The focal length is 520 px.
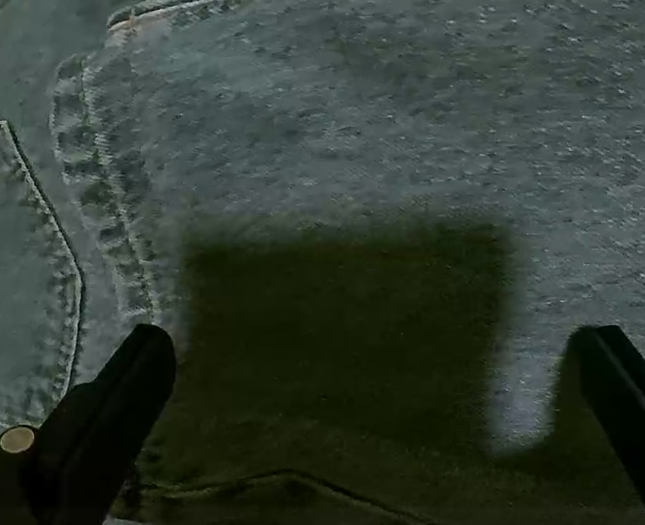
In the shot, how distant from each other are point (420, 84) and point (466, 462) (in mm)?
101

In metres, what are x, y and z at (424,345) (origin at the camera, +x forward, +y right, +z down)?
(0.132, 0.026, 0.022)

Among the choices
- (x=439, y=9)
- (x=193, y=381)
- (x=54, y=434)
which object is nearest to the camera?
(x=54, y=434)

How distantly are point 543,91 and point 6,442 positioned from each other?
5.30 inches

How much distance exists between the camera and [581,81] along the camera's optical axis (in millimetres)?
106

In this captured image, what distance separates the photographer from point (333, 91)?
0.124 meters

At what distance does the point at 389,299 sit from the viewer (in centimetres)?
13.3

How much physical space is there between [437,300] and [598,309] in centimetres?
4.1

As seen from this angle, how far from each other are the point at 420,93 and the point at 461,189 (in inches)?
1.00

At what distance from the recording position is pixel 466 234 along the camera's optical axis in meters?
0.123

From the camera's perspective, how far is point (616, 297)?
113 millimetres

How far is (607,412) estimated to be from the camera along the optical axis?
0.096 meters

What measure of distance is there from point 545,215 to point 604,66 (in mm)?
39

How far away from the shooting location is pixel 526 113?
0.368 ft

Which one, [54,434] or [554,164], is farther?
[554,164]

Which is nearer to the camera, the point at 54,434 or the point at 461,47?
the point at 54,434

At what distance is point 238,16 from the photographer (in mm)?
125

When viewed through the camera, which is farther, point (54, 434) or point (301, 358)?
point (301, 358)

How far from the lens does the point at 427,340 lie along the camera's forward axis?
131 millimetres

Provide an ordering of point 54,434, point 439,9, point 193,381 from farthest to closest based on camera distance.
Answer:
point 193,381, point 439,9, point 54,434

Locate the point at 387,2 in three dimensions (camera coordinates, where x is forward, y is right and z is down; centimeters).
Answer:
(11.4, 1.5, -6.2)

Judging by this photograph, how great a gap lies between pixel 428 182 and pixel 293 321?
5.3 centimetres

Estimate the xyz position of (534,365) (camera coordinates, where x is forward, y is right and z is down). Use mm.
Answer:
(123, 53, 28)
